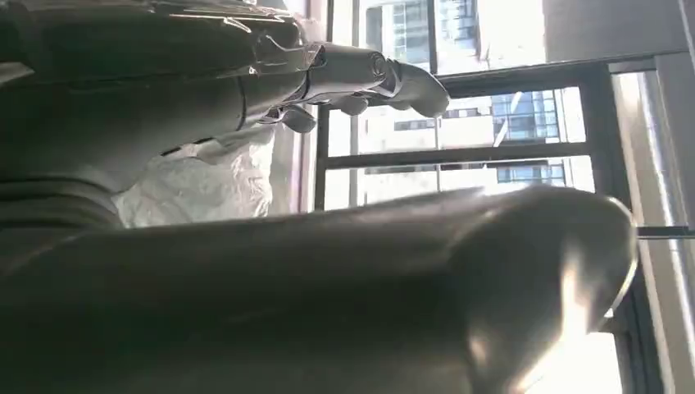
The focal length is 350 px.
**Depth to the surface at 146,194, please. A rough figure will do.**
32 centimeters, roughly.

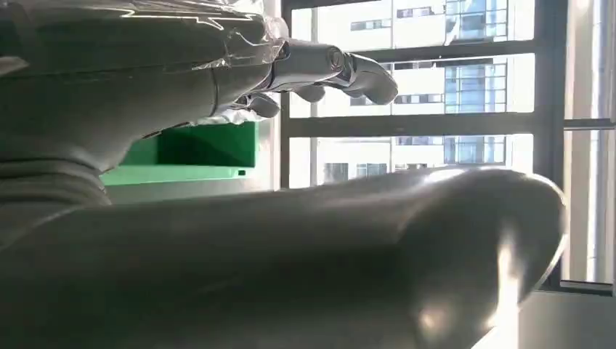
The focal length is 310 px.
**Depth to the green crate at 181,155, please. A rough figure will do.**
45 centimeters, roughly.

